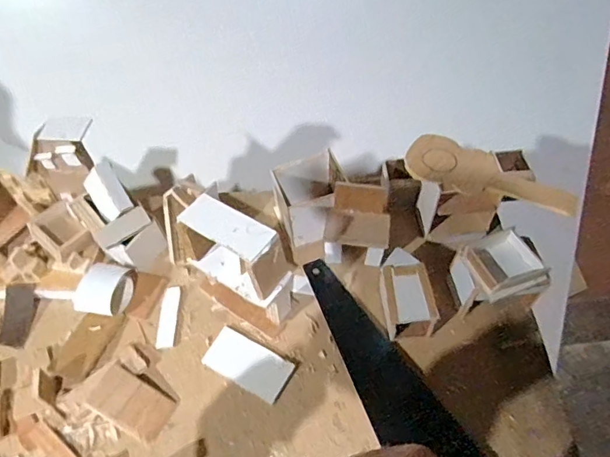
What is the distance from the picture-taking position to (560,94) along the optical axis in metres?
0.963

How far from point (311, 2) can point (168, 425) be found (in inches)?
33.33

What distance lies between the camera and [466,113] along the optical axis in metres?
1.081

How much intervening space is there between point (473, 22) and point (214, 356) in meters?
0.823

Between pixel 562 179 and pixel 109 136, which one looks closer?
pixel 109 136

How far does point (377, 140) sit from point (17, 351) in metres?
0.826

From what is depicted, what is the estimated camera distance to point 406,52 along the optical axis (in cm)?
104.1

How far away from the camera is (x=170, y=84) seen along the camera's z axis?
41.03 inches

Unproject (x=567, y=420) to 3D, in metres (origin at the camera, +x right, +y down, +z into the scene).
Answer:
(0.285, 0.209, 0.503)

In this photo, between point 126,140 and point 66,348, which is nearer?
point 66,348

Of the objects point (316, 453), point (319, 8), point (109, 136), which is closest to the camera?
point (316, 453)

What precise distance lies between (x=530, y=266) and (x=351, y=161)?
62.8 cm

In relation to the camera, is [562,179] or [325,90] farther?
[562,179]

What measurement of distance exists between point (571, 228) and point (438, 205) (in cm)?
84.3

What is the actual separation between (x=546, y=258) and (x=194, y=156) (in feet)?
3.273

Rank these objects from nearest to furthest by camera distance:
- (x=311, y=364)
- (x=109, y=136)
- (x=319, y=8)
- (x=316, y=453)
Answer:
(x=316, y=453) < (x=311, y=364) < (x=319, y=8) < (x=109, y=136)

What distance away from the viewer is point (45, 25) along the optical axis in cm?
99.2

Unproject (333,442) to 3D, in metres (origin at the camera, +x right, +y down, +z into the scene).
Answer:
(0.031, 0.230, 0.496)

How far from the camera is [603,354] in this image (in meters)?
1.470

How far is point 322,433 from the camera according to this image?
0.503 m

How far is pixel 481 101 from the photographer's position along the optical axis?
1.057m

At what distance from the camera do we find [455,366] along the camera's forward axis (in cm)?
53.6

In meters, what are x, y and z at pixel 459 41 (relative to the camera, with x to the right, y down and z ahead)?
(0.326, -0.393, 0.975)
